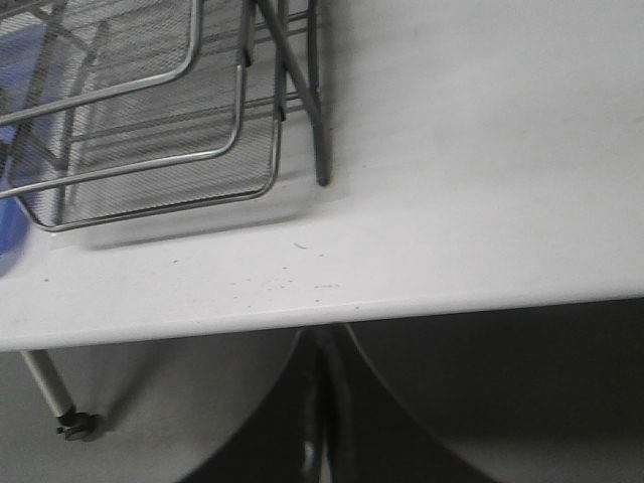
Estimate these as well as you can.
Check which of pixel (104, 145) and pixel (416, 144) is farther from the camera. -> pixel (104, 145)
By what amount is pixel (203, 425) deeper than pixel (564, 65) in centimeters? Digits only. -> 74.5
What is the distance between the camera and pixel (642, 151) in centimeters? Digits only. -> 34.9
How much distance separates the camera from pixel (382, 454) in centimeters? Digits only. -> 6.5
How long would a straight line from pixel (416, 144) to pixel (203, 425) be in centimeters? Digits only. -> 95.9
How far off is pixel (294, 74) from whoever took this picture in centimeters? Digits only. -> 39.7
